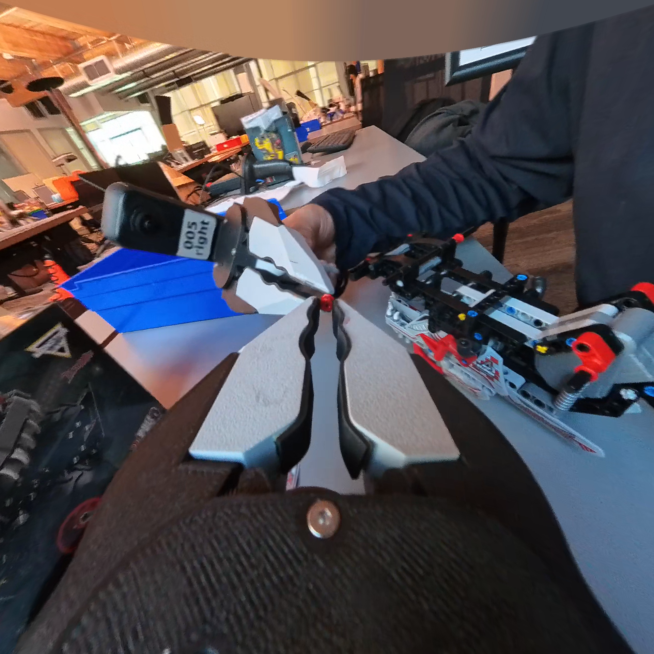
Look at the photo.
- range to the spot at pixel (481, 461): 6cm.
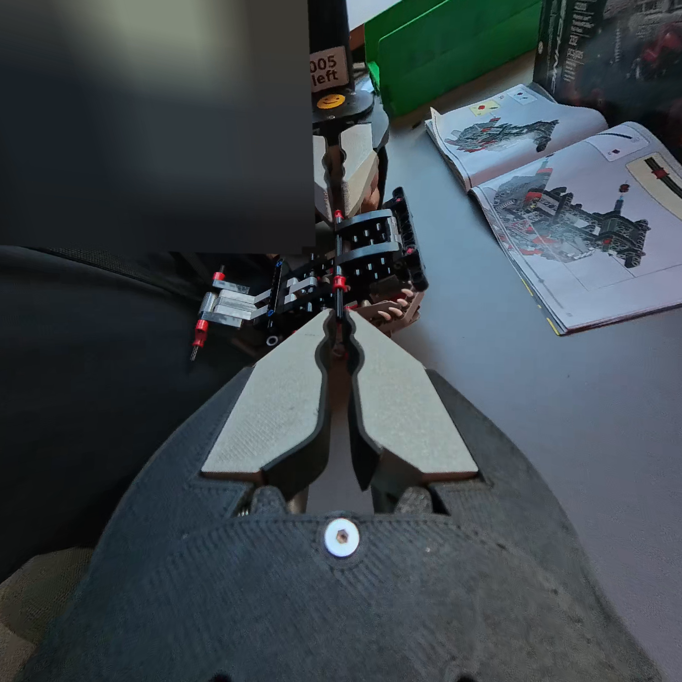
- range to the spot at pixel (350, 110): 24cm.
